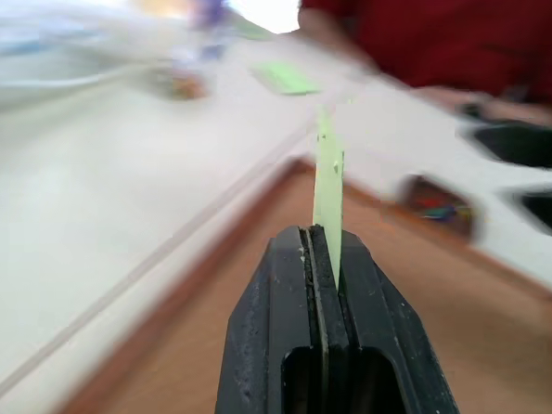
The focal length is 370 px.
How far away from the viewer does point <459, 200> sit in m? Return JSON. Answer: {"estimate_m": 0.410}
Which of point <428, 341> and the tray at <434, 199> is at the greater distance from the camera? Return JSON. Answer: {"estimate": "tray at <434, 199>"}
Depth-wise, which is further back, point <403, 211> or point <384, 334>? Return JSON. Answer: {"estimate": "point <403, 211>"}
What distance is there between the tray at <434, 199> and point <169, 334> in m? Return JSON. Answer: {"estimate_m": 0.312}
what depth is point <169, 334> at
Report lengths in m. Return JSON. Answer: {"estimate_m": 0.219}
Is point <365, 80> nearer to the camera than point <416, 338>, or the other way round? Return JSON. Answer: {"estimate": "point <416, 338>"}
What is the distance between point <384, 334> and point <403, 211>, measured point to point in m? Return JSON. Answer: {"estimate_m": 0.331}
